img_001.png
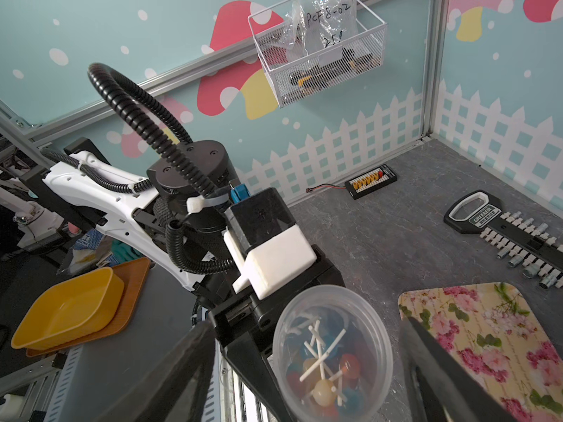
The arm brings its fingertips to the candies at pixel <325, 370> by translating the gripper ten millimetres to the right, twenty-eight millimetres down and five millimetres forward.
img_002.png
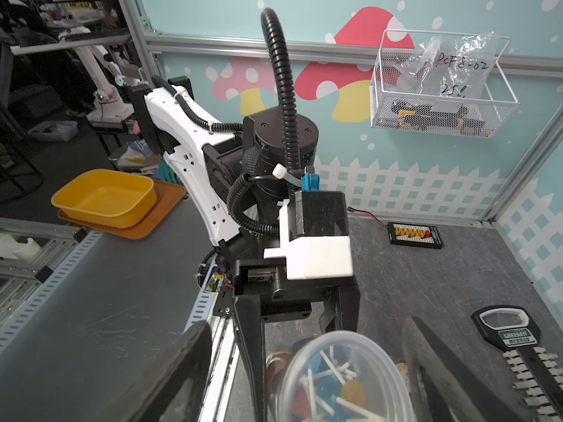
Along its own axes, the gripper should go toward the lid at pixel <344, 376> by nineteen millimetres to the right and thirty millimetres down.
